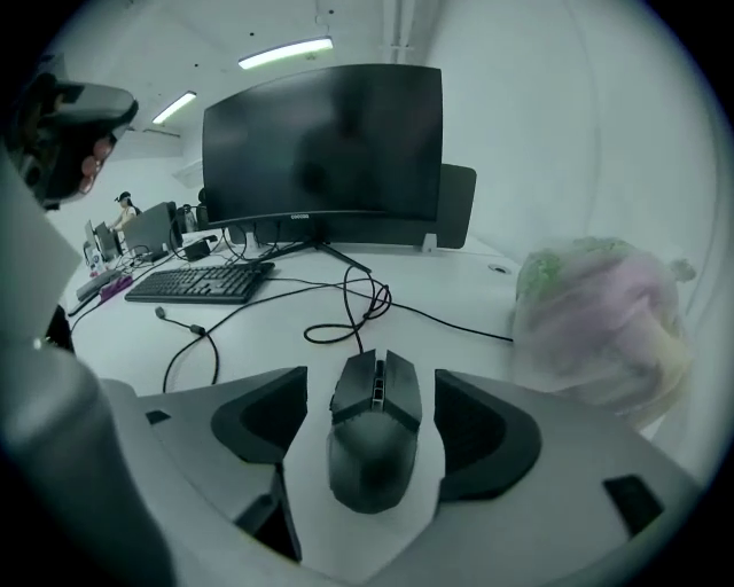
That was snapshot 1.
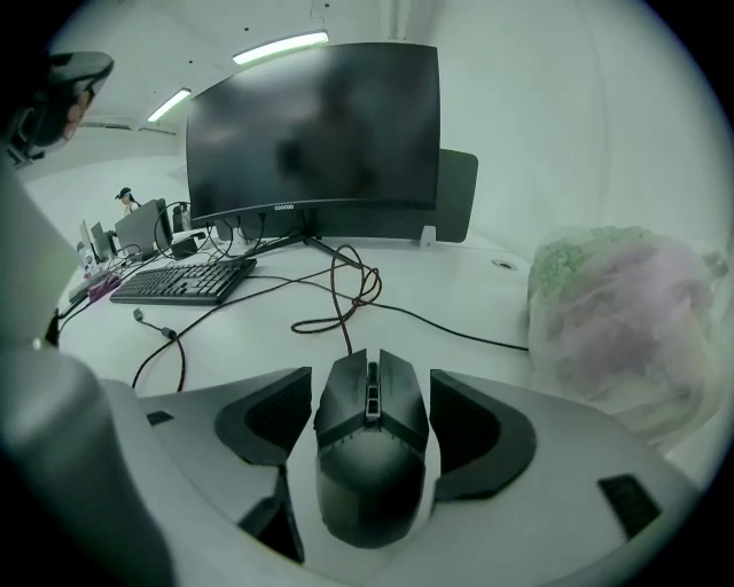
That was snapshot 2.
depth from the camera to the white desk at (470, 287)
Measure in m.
0.279
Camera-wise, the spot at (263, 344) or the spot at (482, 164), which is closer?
spot at (263, 344)
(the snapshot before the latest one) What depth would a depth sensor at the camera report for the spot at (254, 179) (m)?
0.339
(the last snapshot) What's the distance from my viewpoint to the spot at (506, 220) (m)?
0.536
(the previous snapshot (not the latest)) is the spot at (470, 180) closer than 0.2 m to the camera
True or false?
false
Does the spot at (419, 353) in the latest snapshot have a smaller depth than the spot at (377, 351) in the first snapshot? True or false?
true
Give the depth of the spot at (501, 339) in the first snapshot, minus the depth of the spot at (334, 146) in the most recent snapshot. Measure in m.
-0.073
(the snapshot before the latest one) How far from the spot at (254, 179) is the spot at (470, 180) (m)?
0.573
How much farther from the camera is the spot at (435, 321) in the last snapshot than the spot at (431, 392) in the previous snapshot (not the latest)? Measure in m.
0.055
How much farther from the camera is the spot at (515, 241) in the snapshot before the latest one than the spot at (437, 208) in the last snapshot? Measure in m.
0.093
